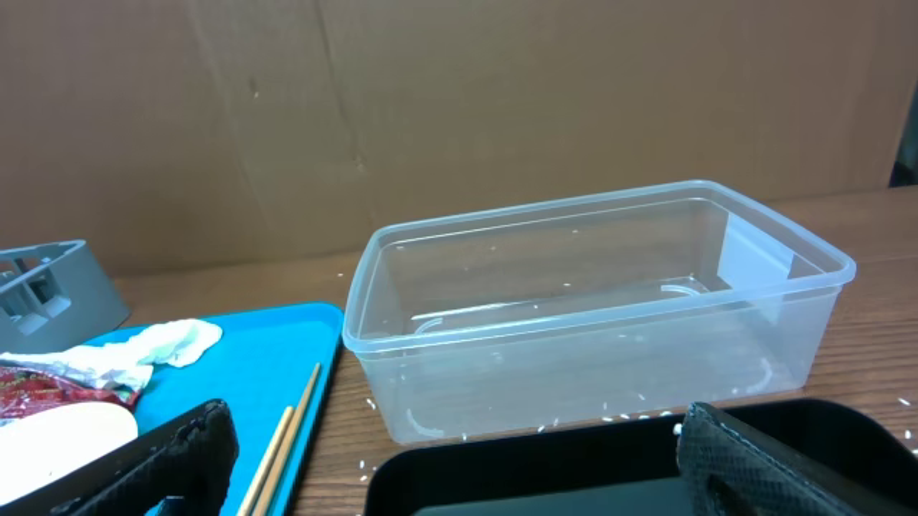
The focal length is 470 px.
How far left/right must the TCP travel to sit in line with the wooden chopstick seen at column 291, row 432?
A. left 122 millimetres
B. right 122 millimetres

A

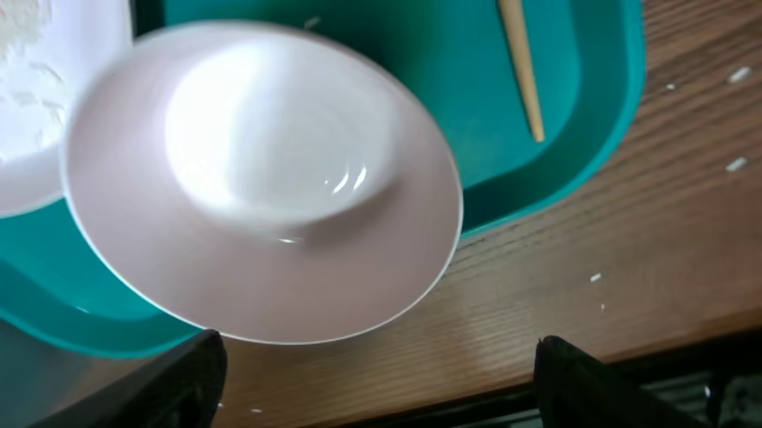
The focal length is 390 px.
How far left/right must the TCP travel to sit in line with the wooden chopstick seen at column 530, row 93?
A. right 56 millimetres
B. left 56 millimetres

A

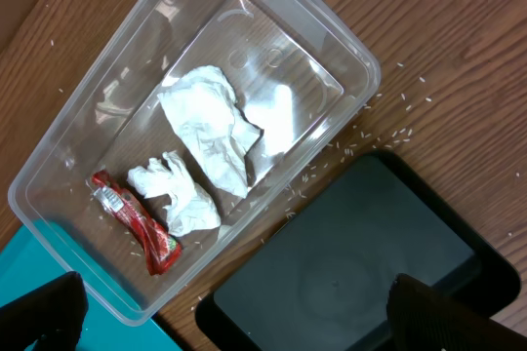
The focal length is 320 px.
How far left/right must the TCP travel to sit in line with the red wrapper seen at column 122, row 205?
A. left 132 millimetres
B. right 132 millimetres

A

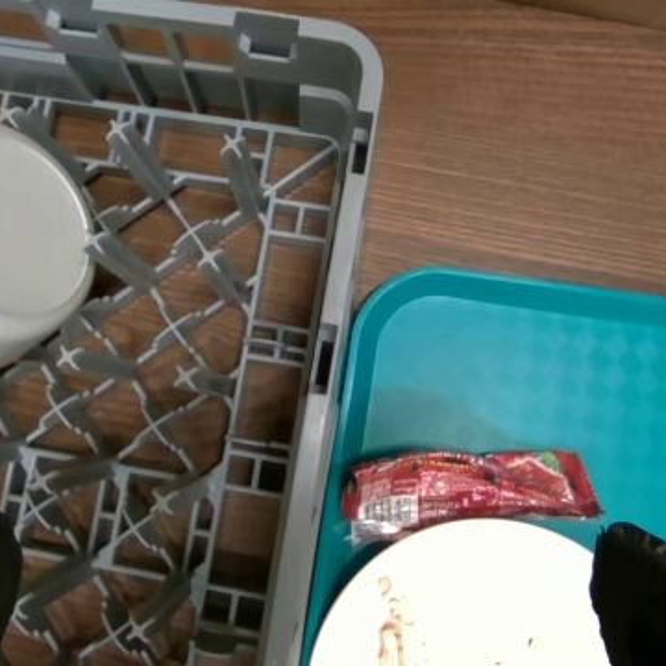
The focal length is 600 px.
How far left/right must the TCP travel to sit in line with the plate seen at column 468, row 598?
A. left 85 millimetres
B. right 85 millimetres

B

